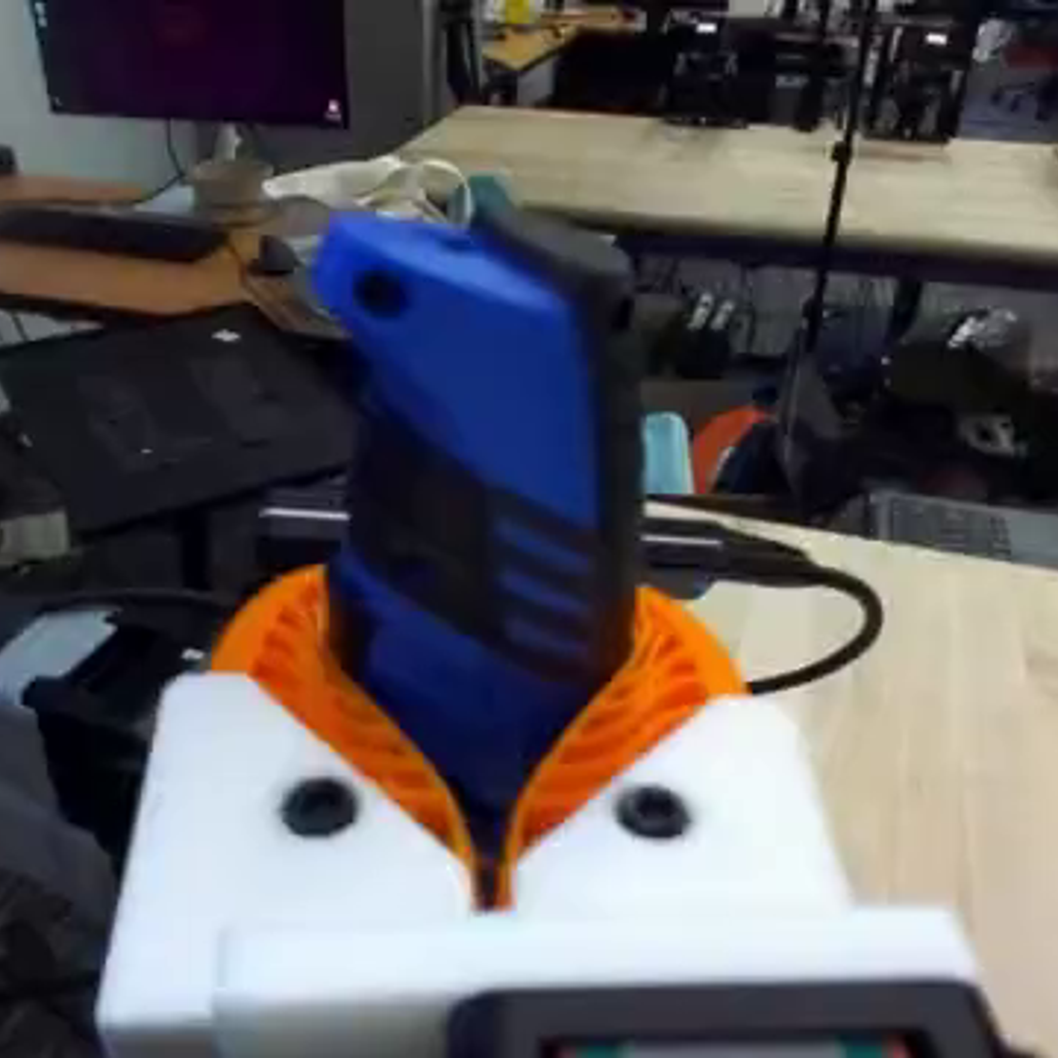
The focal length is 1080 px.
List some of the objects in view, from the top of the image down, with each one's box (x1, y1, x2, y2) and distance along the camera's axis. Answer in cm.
- computer monitor: [32, 0, 350, 129], 174.2 cm
- black computer mouse: [250, 235, 300, 276], 152.0 cm
- black keyboard: [873, 497, 1014, 558], 102.4 cm

